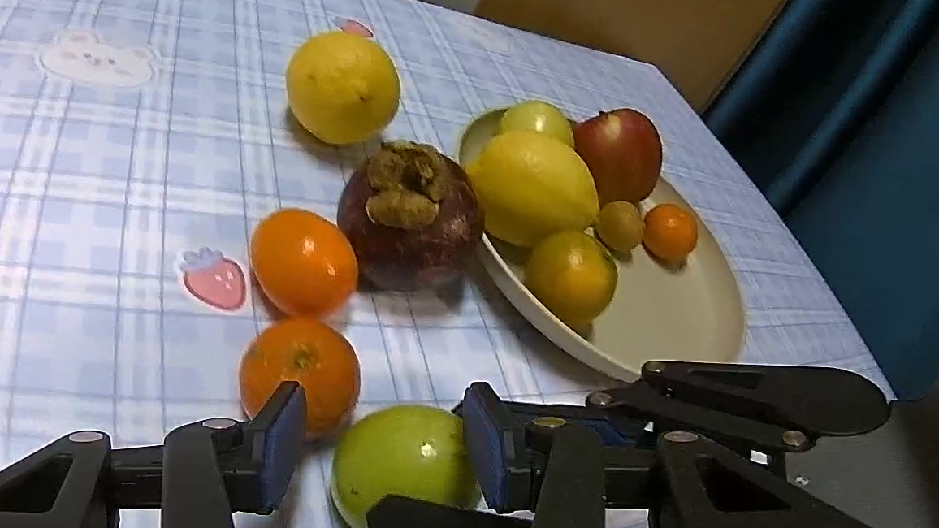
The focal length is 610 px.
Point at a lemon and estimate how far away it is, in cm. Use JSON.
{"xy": [343, 86], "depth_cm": 26.6}
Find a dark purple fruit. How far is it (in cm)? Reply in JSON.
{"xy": [408, 215], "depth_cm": 21.7}
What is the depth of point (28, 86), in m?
0.250
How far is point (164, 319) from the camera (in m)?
0.204
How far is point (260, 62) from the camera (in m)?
0.332
